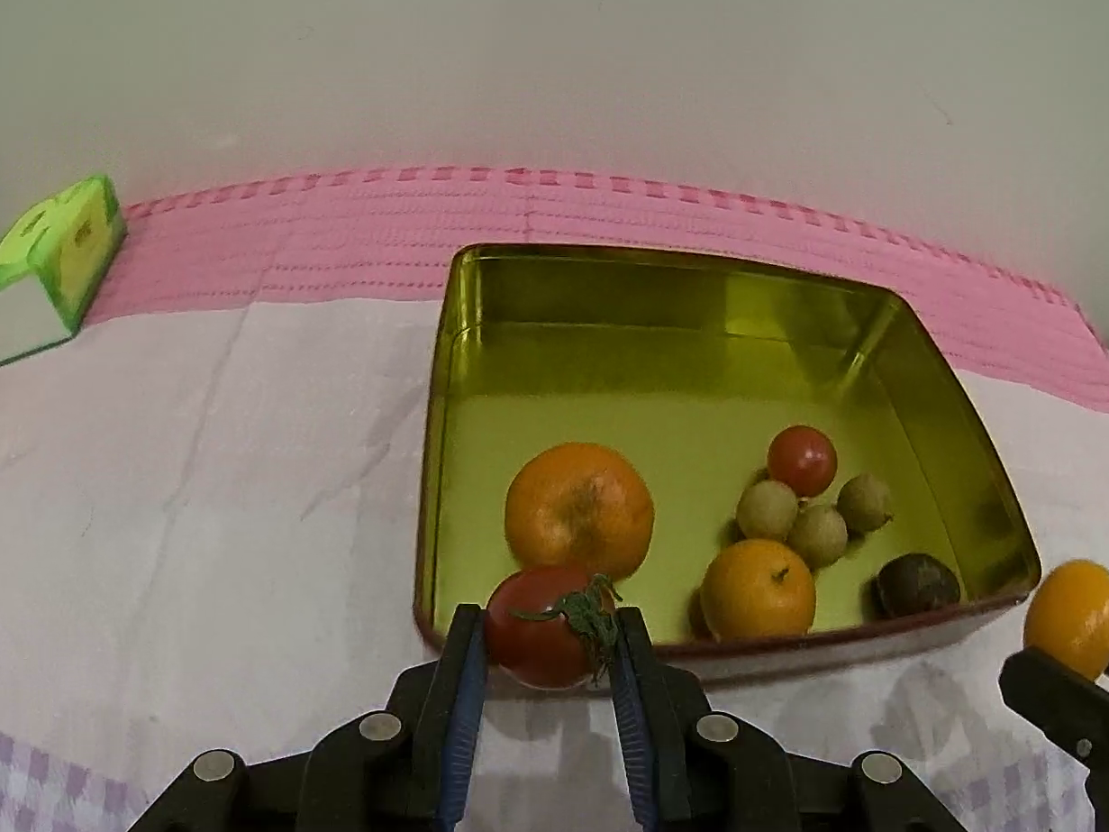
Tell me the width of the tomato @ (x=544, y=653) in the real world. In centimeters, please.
It measures about 2.6 cm.
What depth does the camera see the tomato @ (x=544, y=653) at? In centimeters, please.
I'd say 10.3 cm.
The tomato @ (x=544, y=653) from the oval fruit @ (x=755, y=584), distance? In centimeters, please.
I get 9.0 cm.
